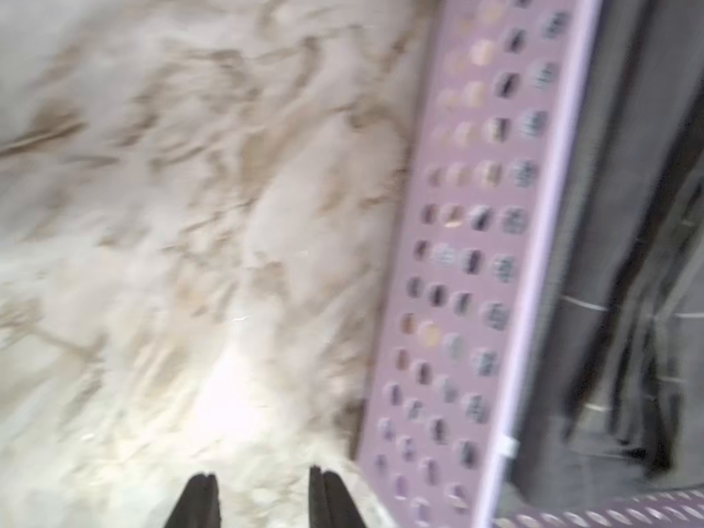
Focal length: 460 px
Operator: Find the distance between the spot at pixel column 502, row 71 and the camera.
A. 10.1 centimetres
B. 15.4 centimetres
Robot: B.
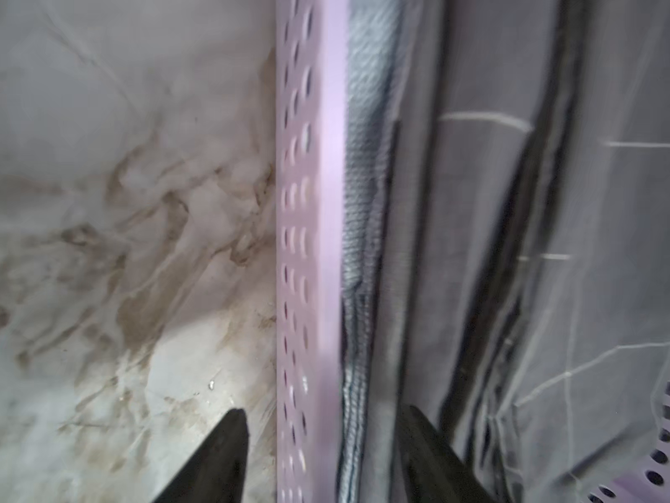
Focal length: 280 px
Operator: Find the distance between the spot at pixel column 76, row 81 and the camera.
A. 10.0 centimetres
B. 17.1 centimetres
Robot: A.
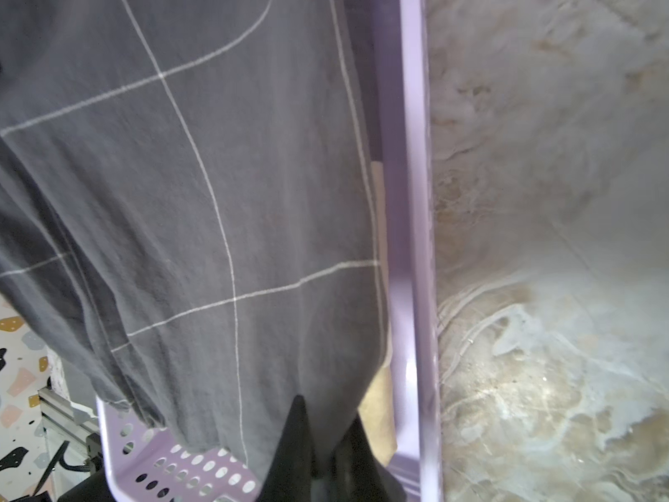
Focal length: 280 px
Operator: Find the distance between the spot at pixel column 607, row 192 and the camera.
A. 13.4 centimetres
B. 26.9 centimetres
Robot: A.
